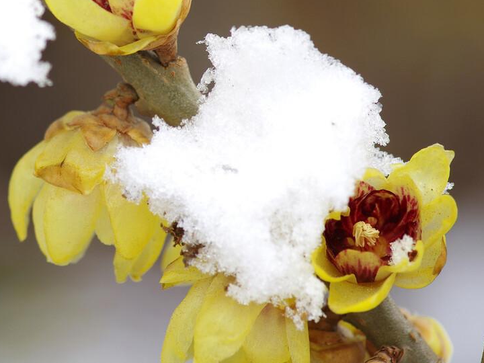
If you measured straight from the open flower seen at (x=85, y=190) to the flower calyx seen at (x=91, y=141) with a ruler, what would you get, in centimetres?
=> 0.7 centimeters.
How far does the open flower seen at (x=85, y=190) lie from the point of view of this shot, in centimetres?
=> 13.2 centimeters.
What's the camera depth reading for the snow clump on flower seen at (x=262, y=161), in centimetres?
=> 12.1 centimeters.
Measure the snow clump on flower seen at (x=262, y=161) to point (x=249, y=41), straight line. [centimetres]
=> 1.6 centimeters.
